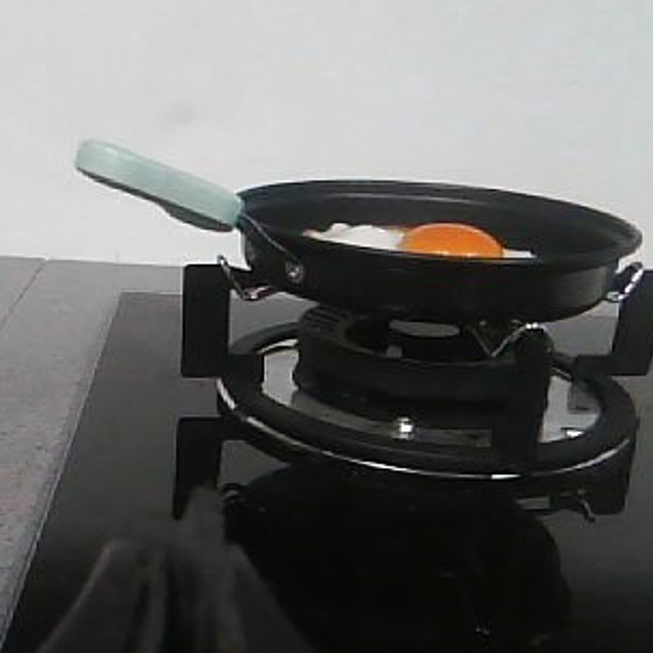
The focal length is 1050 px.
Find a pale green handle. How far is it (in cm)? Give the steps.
Location: (155, 181)
Edges: (76, 154), (237, 218)
Apparent span = sqrt((237 - 76)**2 + (218 - 154)**2) = 173 px
True span ~ 6.2 cm
Depth = focal length * true span / apparent span = 1050 * 6.2 / 173 = 37.6 cm
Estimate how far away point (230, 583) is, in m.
0.110
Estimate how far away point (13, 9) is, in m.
0.679
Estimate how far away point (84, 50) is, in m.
0.687
